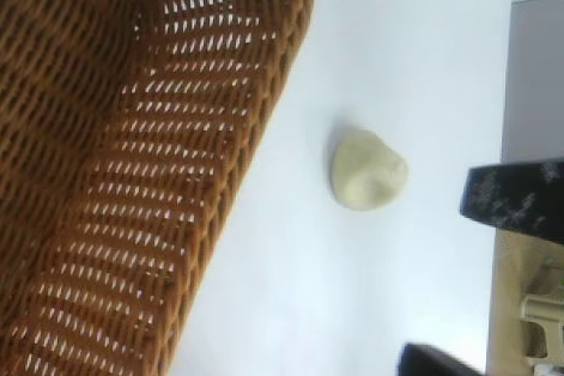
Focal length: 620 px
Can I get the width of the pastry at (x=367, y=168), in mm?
About 56 millimetres, judging by the image.
